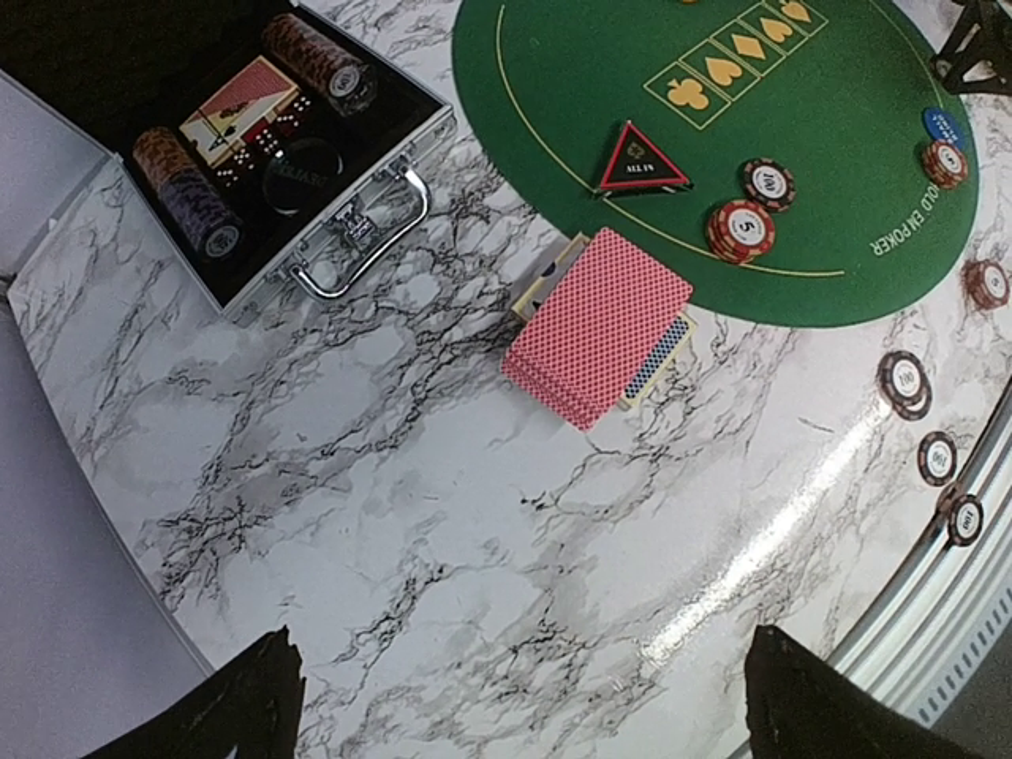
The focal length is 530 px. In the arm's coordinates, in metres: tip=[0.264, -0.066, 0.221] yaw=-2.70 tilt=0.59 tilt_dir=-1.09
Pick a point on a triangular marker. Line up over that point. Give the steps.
Triangular marker: at (638, 166)
Spot straight below the gripper: (532, 537)
Offset right in the picture: about 0.078 m
Offset up in the picture: about 0.234 m
Picture right, in the arm's axes = (cos(yaw), sin(yaw)) = (cos(-2.70), sin(-2.70)) = (-0.904, -0.427)
Picture up, in the arm's axes = (-sin(yaw), cos(yaw)) = (0.427, -0.904)
Move = offset right * picture right + offset up * picture up = 0.078 * (-0.904, -0.427) + 0.234 * (0.427, -0.904) = (0.029, -0.245) m
New position = tip + move = (0.264, -0.066) + (0.029, -0.245) = (0.293, -0.311) m
Length of the move = sqrt(0.029^2 + (-0.245)^2) = 0.247 m
Lined up to begin with (within 0.02 m)? 0.247 >= 0.02, so no
